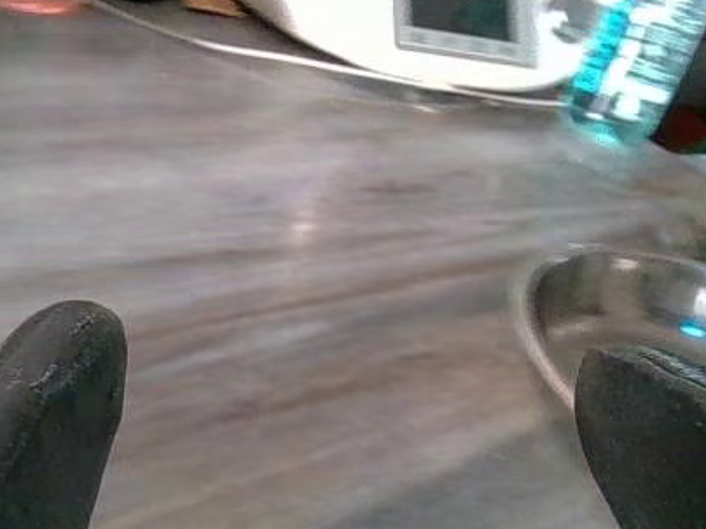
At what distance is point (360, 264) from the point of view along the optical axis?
296 millimetres

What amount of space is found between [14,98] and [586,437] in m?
0.341

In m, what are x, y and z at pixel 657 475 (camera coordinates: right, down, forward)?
(0.035, 0.024, 0.082)

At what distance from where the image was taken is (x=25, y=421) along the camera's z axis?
66mm

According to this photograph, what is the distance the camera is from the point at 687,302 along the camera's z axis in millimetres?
307

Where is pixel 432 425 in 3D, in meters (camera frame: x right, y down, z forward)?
(0.025, 0.050, 0.221)

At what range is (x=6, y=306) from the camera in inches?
8.54

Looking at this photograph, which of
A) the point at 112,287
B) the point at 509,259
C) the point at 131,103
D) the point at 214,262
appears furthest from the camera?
the point at 131,103

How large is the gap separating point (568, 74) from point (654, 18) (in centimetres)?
6.9

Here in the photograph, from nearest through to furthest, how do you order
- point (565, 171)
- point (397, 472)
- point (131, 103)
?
point (397, 472) < point (131, 103) < point (565, 171)

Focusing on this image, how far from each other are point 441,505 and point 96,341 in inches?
5.23

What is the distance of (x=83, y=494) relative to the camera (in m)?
0.082

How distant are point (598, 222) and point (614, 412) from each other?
12.92 inches

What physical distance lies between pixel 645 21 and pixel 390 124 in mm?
198

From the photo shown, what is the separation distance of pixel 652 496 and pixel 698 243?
1.180ft

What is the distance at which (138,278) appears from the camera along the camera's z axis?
0.248 m

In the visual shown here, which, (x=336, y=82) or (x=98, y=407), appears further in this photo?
(x=336, y=82)

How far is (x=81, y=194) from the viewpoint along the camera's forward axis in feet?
0.940

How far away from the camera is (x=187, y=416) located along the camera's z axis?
0.197 m

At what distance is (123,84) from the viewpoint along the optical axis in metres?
0.404

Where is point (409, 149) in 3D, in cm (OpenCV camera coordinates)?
(3.3, -6.9, 42.9)

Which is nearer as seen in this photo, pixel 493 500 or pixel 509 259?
pixel 493 500

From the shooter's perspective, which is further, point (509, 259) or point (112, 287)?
point (509, 259)
